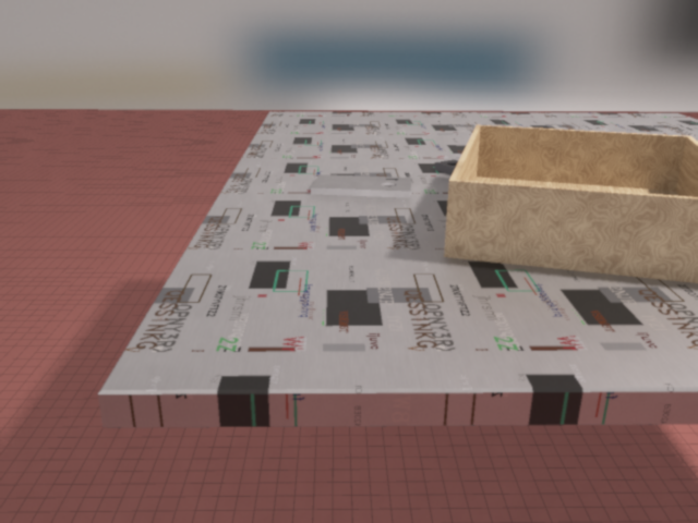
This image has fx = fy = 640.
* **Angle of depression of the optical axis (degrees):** 22°
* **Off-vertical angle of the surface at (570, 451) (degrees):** 90°
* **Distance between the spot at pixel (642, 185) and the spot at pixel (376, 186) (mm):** 361 mm
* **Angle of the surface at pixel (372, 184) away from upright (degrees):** 89°
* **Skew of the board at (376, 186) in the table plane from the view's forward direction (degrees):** 84°
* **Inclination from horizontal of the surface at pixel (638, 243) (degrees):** 90°
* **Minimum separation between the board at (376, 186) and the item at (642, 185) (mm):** 69 mm
